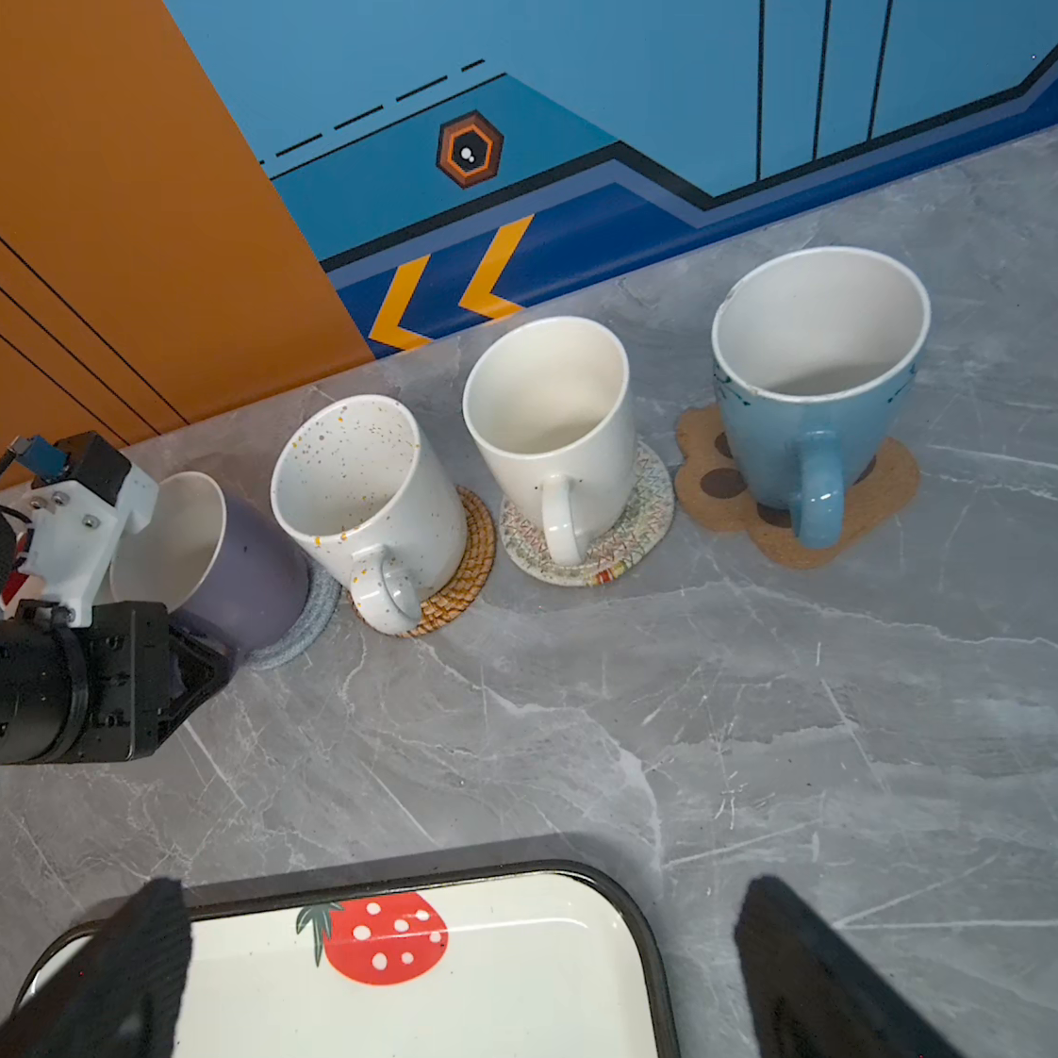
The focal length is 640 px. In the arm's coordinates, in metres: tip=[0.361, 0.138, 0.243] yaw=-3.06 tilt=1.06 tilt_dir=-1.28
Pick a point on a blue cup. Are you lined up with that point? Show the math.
Blue cup: pixel (823, 323)
Where the gripper would land if lowered straight down: (646, 947)
Offset right in the image ≈ 0.125 m
Offset up in the image ≈ 0.234 m
Image right, in the arm's axes = (cos(yaw), sin(yaw)) = (cos(-3.06), sin(-3.06)) = (-0.997, -0.082)
Image up, in the arm's axes = (-sin(yaw), cos(yaw)) = (0.082, -0.997)
Move = offset right · image right + offset up · image up = 0.125 · (-0.997, -0.082) + 0.234 · (0.082, -0.997) = (-0.105, -0.244) m
New position = tip + move = (0.361, 0.138) + (-0.105, -0.244) = (0.256, -0.106) m
Distance to move = √((-0.105)² + (-0.244)²) = 0.266 m
Lined up (within 0.02 m)? 0.266 ≥ 0.02, so no
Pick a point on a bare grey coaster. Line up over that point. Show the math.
Bare grey coaster: pixel (320, 603)
Where the gripper would land if lowered straight down: (646, 947)
Offset right in the image ≈ -0.187 m
Offset up in the image ≈ 0.190 m
Image right, in the arm's axes = (cos(yaw), sin(yaw)) = (cos(-3.06), sin(-3.06)) = (-0.997, -0.082)
Image up, in the arm's axes = (-sin(yaw), cos(yaw)) = (0.082, -0.997)
Move = offset right · image right + offset up · image up = -0.187 · (-0.997, -0.082) + 0.190 · (0.082, -0.997) = (0.202, -0.174) m
New position = tip + move = (0.361, 0.138) + (0.202, -0.174) = (0.563, -0.036) m
Distance to move = √(0.202² + (-0.174)²) = 0.267 m
Lined up before moving (within 0.02 m)? 0.267 ≥ 0.02, so no
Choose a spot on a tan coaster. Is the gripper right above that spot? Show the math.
Tan coaster: pixel (452, 599)
Where the gripper would land if lowered straight down: (646, 947)
Offset right in the image ≈ -0.093 m
Offset up in the image ≈ 0.176 m
Image right, in the arm's axes = (cos(yaw), sin(yaw)) = (cos(-3.06), sin(-3.06)) = (-0.997, -0.082)
Image up, in the arm's axes = (-sin(yaw), cos(yaw)) = (0.082, -0.997)
Move = offset right · image right + offset up · image up = -0.093 · (-0.997, -0.082) + 0.176 · (0.082, -0.997) = (0.107, -0.168) m
New position = tip + move = (0.361, 0.138) + (0.107, -0.168) = (0.468, -0.030) m
Distance to move = √(0.107² + (-0.168)²) = 0.199 m
Lined up (within 0.02 m)? 0.199 ≥ 0.02, so no
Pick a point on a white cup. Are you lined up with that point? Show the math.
White cup: pixel (364, 488)
Where the gripper would land if lowered straight down: (646, 947)
Offset right in the image ≈ -0.141 m
Offset up in the image ≈ 0.243 m
Image right, in the arm's axes = (cos(yaw), sin(yaw)) = (cos(-3.06), sin(-3.06)) = (-0.997, -0.082)
Image up, in the arm's axes = (-sin(yaw), cos(yaw)) = (0.082, -0.997)
Move = offset right · image right + offset up · image up = -0.141 · (-0.997, -0.082) + 0.243 · (0.082, -0.997) = (0.161, -0.231) m
New position = tip + move = (0.361, 0.138) + (0.161, -0.231) = (0.522, -0.093) m
Distance to move = √(0.161² + (-0.231)²) = 0.282 m
Lined up (within 0.02 m)? 0.282 ≥ 0.02, so no
